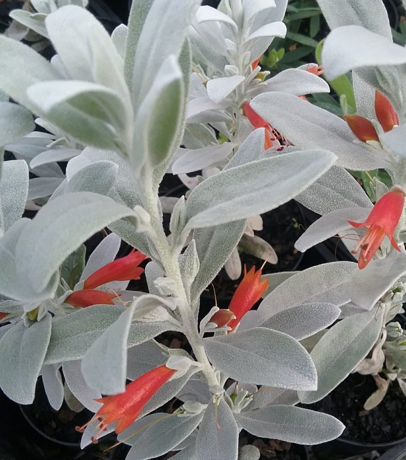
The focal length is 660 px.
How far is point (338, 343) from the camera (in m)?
0.220
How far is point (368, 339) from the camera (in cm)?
22.2
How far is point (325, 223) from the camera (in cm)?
20.5
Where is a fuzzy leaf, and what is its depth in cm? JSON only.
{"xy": [254, 187], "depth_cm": 16.4}
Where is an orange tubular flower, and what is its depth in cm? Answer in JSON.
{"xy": [128, 401], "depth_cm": 19.0}
